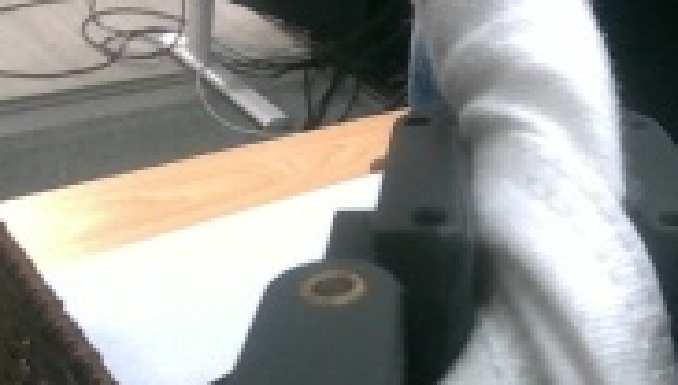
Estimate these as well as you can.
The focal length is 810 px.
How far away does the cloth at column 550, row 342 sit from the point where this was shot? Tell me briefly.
The depth of the cloth at column 550, row 342 is 3.2 in.
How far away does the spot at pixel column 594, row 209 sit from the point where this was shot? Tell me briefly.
The depth of the spot at pixel column 594, row 209 is 3.5 in.
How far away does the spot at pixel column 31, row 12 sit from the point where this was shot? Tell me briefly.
The depth of the spot at pixel column 31, row 12 is 94.5 in.
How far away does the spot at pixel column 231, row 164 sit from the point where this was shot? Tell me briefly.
The depth of the spot at pixel column 231, row 164 is 25.3 in.
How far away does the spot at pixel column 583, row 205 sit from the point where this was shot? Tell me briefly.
The depth of the spot at pixel column 583, row 205 is 3.5 in.
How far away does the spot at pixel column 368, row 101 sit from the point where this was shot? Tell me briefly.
The depth of the spot at pixel column 368, row 101 is 88.7 in.
